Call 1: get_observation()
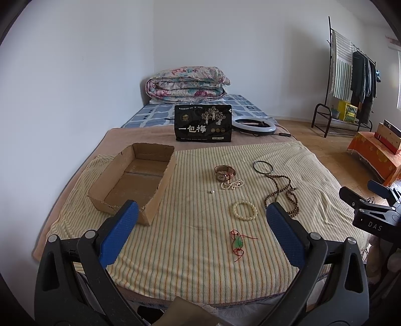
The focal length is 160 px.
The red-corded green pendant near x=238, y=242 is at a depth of 27.5 cm.
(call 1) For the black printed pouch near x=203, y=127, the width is 15.2 cm.
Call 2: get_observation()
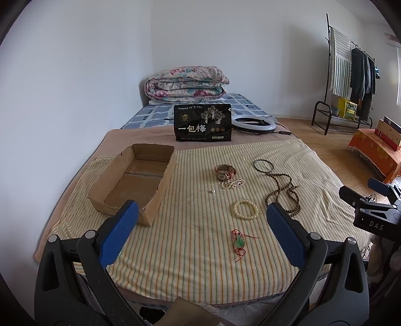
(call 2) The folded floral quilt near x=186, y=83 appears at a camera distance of 122.4 cm.
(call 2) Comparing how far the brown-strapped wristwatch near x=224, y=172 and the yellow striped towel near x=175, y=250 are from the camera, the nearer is the yellow striped towel.
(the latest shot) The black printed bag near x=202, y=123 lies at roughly 61.4 cm from the camera.
